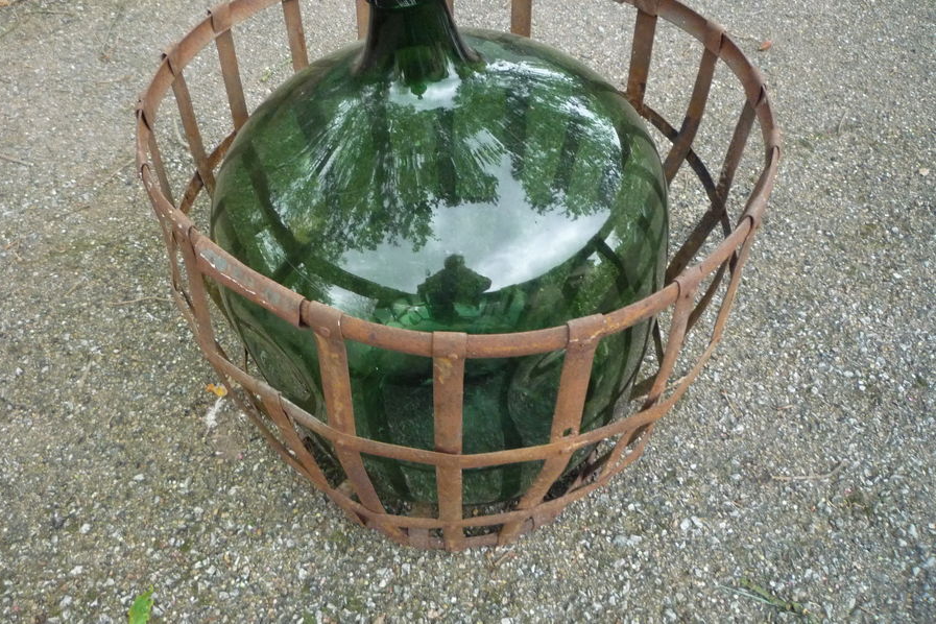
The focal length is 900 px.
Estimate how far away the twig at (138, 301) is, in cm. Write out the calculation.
Endpoints: (112, 303), (172, 299)
Physical size ≈ 8.7 cm
Apparent size = sqrt((172 - 112)^2 + (303 - 299)^2) = 60 px
Distance = focal length * physical size / apparent size = 900 * 8.7 / 60 = 130.5 cm
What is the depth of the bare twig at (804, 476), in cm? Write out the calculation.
Endpoints: (770, 479), (844, 465)
Physical size ≈ 9.1 cm
Apparent size = sqrt((844 - 770)^2 + (479 - 465)^2) = 75 px
Distance = focal length * physical size / apparent size = 900 * 9.1 / 75 = 109.2 cm
